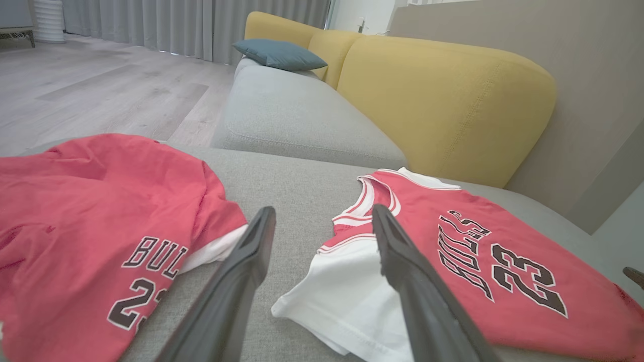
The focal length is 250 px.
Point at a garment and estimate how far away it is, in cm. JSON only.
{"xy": [119, 216], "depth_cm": 19.0}
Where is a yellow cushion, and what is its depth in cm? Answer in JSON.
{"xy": [457, 98], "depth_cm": 65.1}
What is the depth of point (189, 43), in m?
2.996
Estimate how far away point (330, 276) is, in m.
0.186
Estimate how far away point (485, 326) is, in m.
0.215
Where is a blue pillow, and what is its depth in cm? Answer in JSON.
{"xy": [278, 54], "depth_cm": 150.3}
